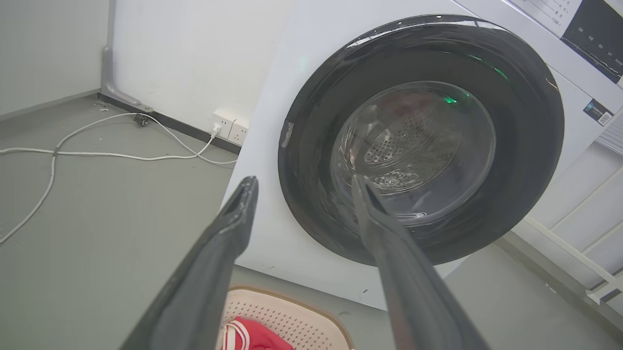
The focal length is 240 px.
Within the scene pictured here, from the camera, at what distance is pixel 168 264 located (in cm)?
60.5

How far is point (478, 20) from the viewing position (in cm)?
32.6

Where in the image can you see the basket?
(297, 316)

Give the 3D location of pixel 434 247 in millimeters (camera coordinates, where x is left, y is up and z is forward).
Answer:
(-269, -173, 514)

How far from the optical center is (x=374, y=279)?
652mm

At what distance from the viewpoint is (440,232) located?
50.6 centimetres

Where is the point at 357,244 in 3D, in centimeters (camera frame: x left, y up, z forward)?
(-10.5, -17.3, 53.3)

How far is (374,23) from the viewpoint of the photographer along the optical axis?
35.4cm

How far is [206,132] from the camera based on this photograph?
113.9 centimetres

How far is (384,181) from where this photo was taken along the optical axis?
1.739ft

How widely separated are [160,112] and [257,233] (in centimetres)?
87.6

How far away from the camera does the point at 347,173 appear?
0.509m
